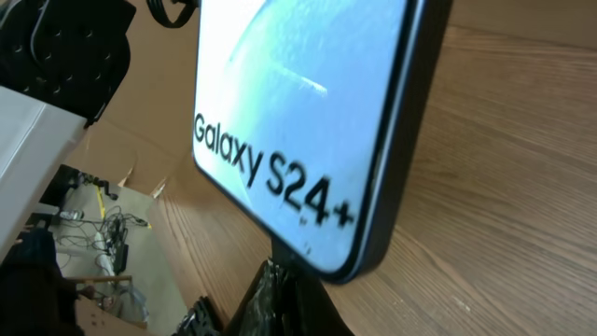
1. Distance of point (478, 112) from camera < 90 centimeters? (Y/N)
Y
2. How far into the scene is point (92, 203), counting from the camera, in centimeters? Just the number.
321
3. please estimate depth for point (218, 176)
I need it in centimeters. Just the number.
8
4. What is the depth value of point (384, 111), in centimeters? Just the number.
5
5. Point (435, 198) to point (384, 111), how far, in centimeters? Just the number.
48
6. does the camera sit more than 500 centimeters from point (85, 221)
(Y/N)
N
